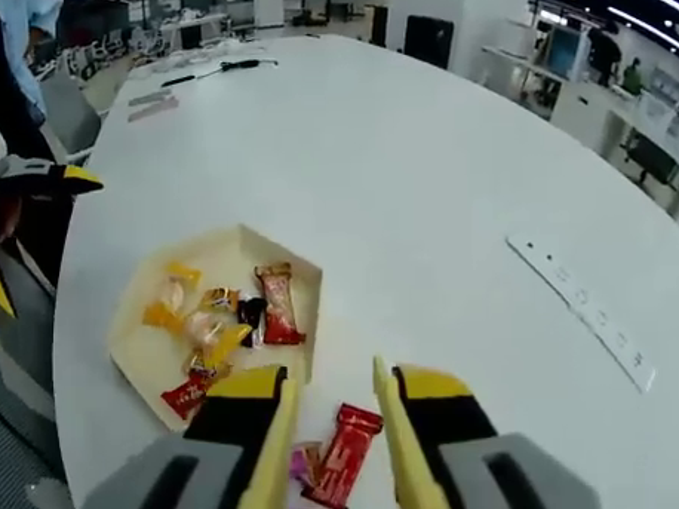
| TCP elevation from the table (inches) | 5.2 |
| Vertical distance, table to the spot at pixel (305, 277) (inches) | 0.8 |
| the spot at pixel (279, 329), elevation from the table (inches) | 0.8 |
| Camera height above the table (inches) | 10.2 |
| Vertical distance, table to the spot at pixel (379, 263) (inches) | 0.0 |
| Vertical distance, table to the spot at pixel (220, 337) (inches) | 1.2 |
